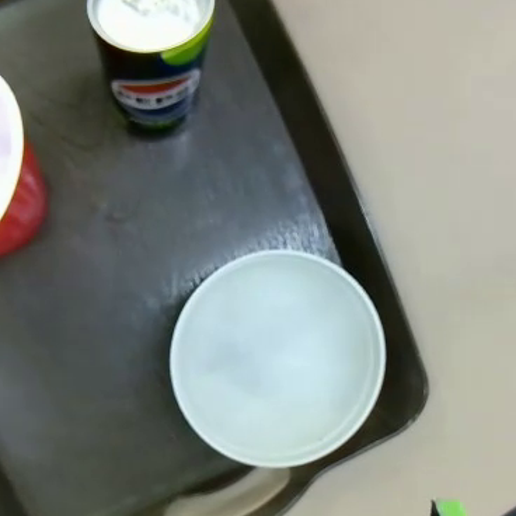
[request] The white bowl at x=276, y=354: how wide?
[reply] approximately 4.8 inches
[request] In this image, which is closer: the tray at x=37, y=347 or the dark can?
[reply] the dark can
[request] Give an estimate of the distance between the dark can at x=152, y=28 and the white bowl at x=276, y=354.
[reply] approximately 7.6 inches
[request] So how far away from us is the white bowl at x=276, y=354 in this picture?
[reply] approximately 11.9 inches
